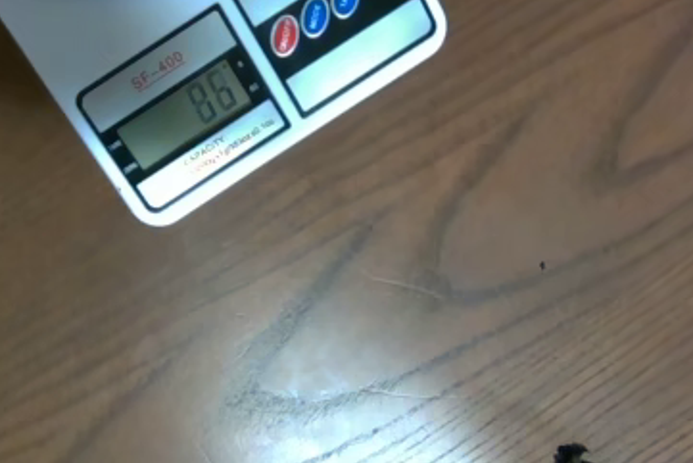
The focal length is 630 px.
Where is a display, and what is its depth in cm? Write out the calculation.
Pixel: (200, 104)
Edge pixels: (131, 151), (237, 81)
Apparent size = √((237 − 131)² + (151 − 81)²) = 127 px
True size ≈ 5.0 cm
Distance = focal length × true size / apparent size = 630 × 5.0 / 127 = 24.8 cm
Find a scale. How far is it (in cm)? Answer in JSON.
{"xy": [208, 37], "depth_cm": 24.2}
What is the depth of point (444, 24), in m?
0.255
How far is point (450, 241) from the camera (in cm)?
28.1
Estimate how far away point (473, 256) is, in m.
0.282
